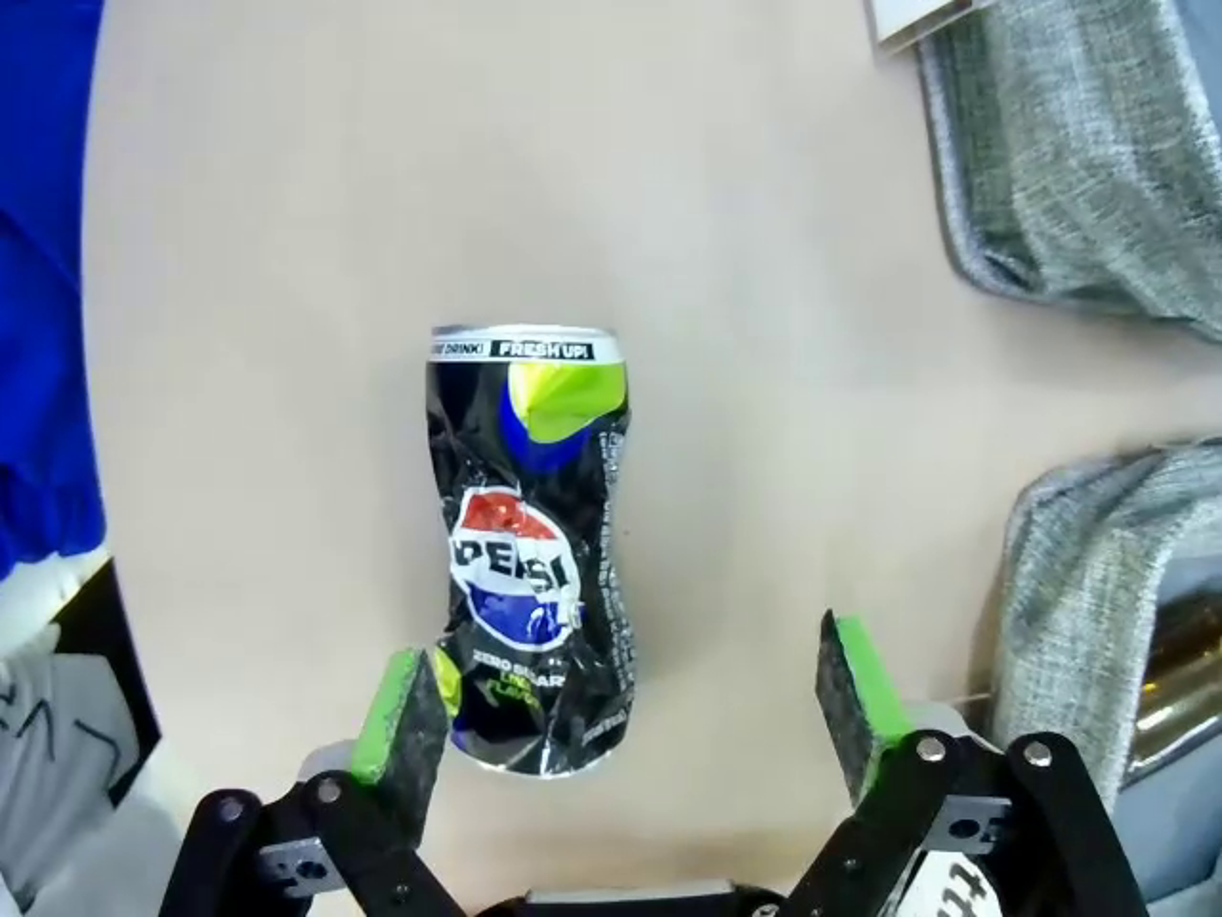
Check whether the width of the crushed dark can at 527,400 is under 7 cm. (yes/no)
Yes
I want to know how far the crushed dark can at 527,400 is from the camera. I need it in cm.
17.3 cm
